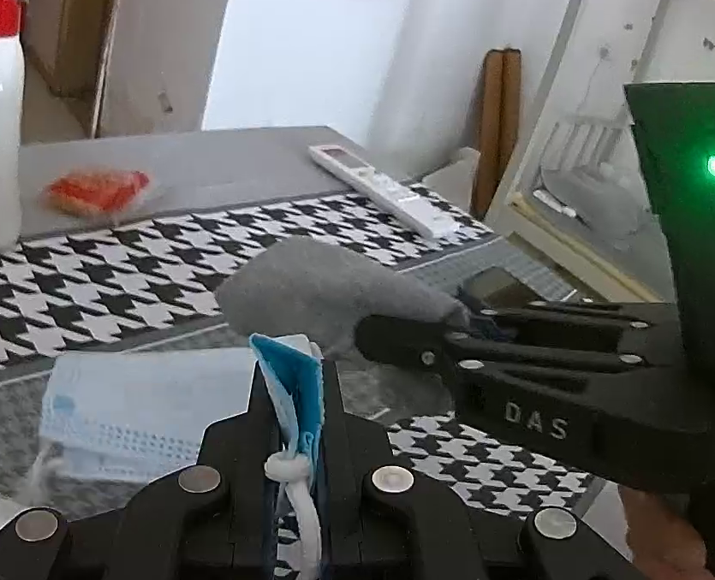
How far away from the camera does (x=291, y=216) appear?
0.475 m

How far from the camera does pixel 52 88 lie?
7.906 feet

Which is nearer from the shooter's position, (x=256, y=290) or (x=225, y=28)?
(x=256, y=290)

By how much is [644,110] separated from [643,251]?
5.561 feet

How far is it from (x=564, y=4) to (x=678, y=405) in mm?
2874

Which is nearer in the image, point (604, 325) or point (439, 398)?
point (604, 325)

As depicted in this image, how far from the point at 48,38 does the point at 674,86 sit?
3197 millimetres

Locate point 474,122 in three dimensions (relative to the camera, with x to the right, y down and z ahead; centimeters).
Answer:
(57.8, -78.8, 240.2)

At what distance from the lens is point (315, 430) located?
0.092m

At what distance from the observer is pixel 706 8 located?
163.8cm

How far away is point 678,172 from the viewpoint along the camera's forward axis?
0.367ft

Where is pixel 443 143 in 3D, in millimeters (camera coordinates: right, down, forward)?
(406, -661, 2328)

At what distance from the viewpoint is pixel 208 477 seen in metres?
0.080

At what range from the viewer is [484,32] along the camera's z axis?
2.039 metres

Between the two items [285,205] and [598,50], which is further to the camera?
[598,50]

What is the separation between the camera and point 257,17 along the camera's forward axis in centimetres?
130.8

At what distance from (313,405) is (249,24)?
145.6 cm
